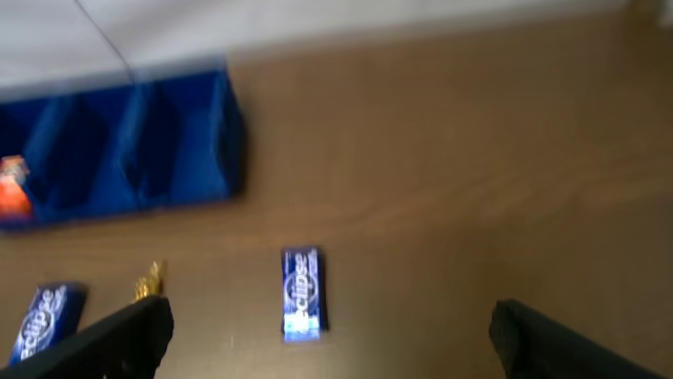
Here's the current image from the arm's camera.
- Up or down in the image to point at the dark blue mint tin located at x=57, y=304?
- Down
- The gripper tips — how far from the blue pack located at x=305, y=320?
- 21.3 centimetres
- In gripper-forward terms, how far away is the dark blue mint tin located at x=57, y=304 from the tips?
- 15.2 centimetres
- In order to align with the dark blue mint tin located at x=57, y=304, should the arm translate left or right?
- Left
